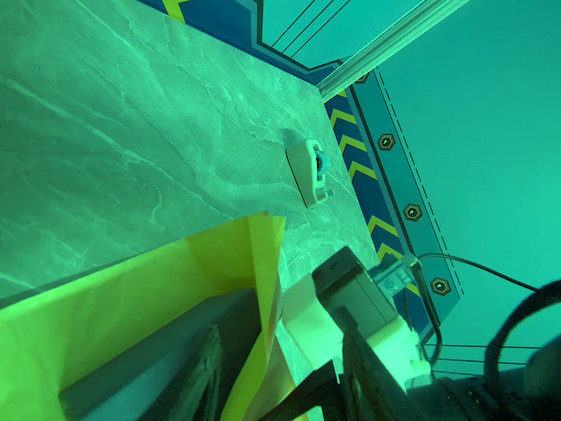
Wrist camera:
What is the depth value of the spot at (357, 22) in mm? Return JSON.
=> {"value_mm": 529}
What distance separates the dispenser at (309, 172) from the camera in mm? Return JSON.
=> {"value_mm": 436}
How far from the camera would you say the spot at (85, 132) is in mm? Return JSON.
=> {"value_mm": 219}
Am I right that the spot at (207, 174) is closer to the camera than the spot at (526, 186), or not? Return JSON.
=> {"value": true}
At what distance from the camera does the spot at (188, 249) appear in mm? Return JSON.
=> {"value_mm": 259}
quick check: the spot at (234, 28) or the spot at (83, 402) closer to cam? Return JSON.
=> {"value": "spot at (83, 402)"}
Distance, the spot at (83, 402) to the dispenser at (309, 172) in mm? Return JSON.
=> {"value_mm": 382}
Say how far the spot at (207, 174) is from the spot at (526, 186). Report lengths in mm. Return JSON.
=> {"value_mm": 679}
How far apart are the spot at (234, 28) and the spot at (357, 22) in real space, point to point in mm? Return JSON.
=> {"value_mm": 292}
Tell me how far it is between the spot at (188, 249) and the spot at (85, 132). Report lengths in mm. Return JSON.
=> {"value_mm": 140}
